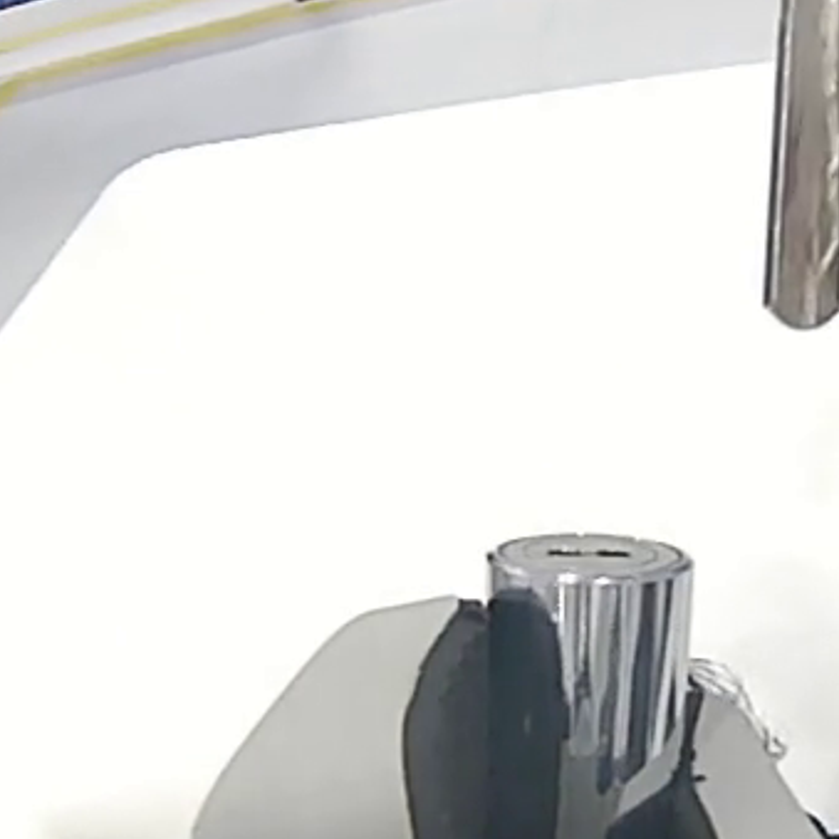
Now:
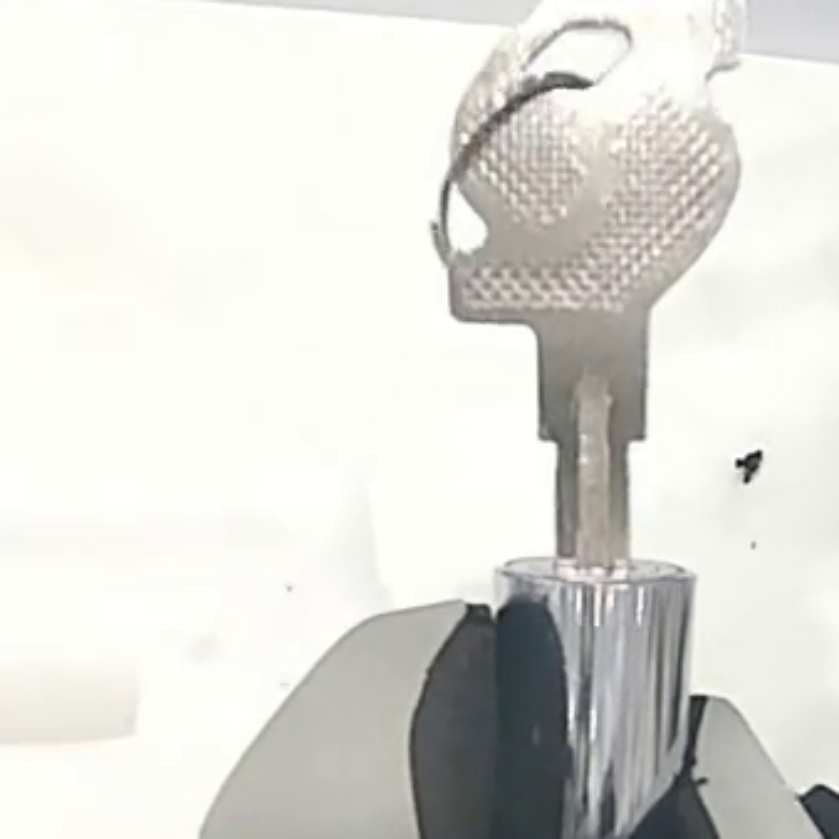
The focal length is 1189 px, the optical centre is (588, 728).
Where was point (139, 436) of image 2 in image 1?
[454, 524]
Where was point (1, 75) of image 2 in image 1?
[321, 207]
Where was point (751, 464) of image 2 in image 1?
out of view
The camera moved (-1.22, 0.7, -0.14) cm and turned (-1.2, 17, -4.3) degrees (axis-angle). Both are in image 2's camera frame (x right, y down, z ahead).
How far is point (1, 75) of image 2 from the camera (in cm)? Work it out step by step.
Match in image 1: (321, 207)
Lens distortion: too large to triangulate
Depth: about 47.8 cm
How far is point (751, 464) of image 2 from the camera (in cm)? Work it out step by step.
Match in image 1: out of view, so can't triangulate
Depth: about 36.5 cm
